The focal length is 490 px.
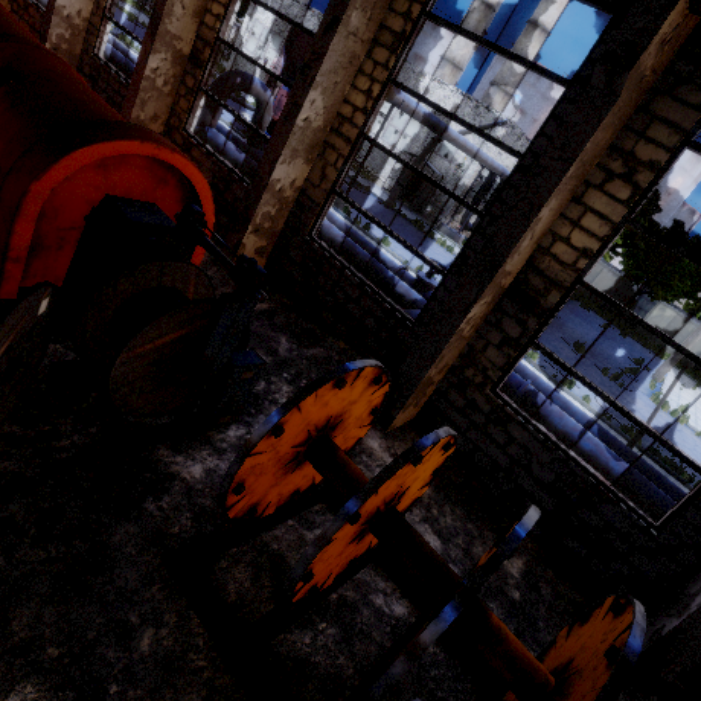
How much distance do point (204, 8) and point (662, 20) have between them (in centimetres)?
924

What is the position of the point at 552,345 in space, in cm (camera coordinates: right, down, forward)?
(893, -23, 2101)

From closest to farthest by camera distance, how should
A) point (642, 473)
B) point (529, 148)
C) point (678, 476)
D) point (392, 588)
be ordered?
point (392, 588) → point (529, 148) → point (642, 473) → point (678, 476)

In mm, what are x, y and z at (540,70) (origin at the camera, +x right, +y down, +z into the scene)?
(2664, -3912, 6645)

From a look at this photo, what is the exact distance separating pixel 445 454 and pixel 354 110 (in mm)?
6527

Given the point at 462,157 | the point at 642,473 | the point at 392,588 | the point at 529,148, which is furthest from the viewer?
the point at 462,157

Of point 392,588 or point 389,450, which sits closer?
point 392,588

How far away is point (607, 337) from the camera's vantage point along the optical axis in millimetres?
31336

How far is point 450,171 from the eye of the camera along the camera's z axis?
32.3 m

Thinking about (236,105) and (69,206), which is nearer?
(69,206)

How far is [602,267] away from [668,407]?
25705mm

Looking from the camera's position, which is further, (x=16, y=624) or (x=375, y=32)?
(x=375, y=32)

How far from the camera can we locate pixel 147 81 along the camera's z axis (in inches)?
420

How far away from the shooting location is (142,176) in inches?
247

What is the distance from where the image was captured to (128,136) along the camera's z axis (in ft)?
18.4

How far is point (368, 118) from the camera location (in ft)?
27.4

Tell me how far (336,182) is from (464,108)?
27058 millimetres

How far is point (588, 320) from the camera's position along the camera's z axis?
33.5 m

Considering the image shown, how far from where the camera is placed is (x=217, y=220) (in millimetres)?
10738

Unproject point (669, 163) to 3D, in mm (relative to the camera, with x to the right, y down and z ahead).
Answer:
(3982, -2323, 5831)

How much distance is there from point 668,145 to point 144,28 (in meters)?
46.9

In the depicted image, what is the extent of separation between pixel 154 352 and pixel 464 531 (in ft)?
15.1

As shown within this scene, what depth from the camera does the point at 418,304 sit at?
11.6 m
